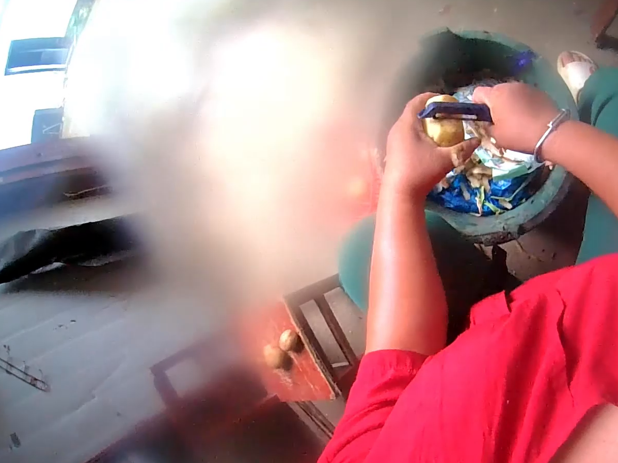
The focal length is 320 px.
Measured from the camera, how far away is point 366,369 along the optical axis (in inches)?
11.18

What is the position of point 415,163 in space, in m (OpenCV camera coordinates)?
(0.107, -0.072, 0.310)

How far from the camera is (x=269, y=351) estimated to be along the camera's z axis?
780mm

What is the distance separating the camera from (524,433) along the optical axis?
11.9cm

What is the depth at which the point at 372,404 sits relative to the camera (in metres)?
0.236

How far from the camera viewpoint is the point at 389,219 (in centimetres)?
32.7

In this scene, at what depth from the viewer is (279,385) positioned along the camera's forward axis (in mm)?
843

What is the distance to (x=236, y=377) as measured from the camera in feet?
2.972

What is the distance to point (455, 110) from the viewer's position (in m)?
0.299

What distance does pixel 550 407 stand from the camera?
120 mm
